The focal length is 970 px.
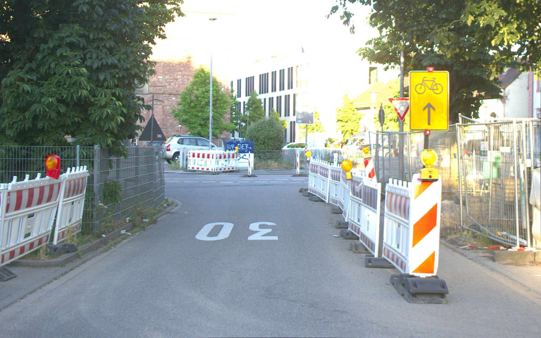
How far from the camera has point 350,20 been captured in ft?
55.5

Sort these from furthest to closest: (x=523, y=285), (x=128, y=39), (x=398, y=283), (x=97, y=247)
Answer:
(x=128, y=39)
(x=97, y=247)
(x=523, y=285)
(x=398, y=283)

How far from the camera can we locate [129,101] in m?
17.1

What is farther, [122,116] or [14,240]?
[122,116]

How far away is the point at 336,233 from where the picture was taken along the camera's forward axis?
17.2 m

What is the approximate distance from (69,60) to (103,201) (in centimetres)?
238

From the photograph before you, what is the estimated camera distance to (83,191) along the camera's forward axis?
14348mm

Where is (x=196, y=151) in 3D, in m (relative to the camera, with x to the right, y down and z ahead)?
(-4.21, -0.81, 56.16)

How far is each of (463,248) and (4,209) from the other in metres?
7.75

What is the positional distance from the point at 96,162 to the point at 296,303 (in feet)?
22.6

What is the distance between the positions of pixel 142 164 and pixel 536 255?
9.12 m

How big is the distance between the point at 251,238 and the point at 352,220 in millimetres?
3438

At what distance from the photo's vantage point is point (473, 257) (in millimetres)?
14282

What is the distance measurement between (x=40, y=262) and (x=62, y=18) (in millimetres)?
5944

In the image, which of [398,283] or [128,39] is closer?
[398,283]

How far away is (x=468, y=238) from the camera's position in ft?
51.5

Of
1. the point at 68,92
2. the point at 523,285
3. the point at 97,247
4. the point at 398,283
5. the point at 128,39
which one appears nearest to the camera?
the point at 398,283

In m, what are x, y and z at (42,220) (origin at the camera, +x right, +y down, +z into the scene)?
(-2.93, 0.70, 12.49)

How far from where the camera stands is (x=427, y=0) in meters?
16.8

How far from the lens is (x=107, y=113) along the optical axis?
15.5 metres

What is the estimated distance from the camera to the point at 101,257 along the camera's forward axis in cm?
1384

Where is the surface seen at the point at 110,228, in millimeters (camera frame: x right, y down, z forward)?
(-2631, 1044, 16080)

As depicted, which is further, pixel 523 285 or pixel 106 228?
pixel 106 228
